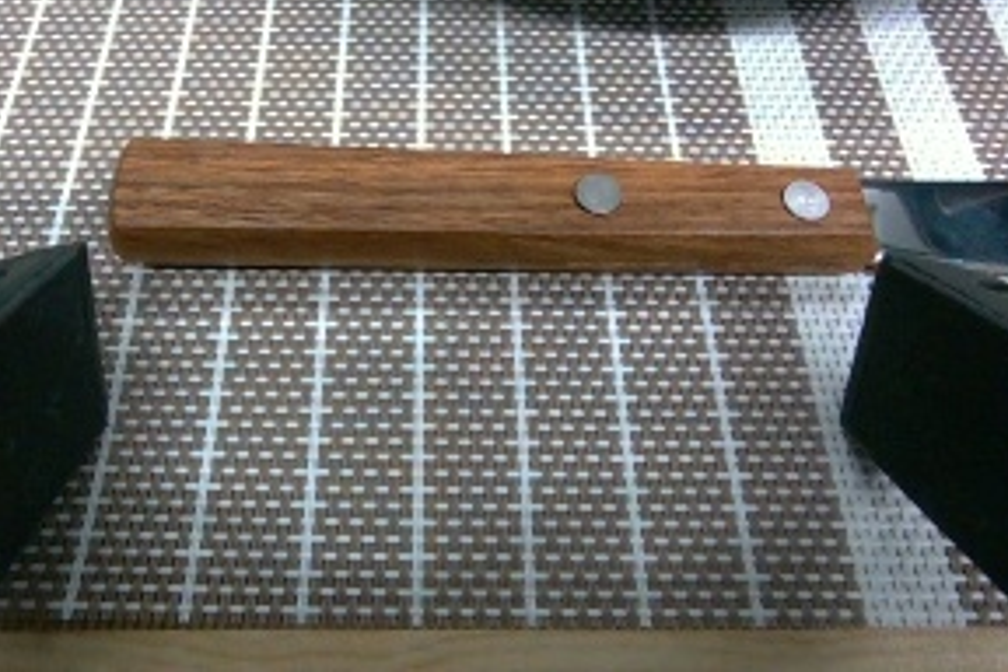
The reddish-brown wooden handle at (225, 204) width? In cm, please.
It measures about 1.4 cm.
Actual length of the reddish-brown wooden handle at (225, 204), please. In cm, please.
close to 9.5 cm
